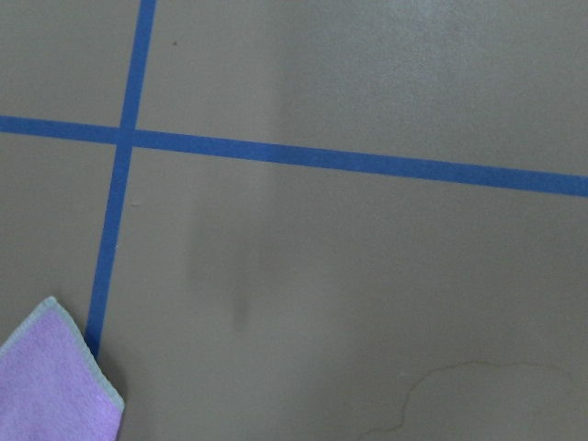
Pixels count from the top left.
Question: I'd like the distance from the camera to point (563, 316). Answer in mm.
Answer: 207 millimetres, roughly.

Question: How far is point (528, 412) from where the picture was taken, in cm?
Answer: Point (528, 412) sits about 20.6 centimetres away.

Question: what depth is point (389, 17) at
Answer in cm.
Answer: Estimated at 22.8 centimetres.

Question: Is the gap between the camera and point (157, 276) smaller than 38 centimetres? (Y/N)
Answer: Y

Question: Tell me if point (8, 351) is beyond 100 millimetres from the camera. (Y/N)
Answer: Y

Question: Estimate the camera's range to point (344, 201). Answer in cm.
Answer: It's roughly 22.6 centimetres from the lens.

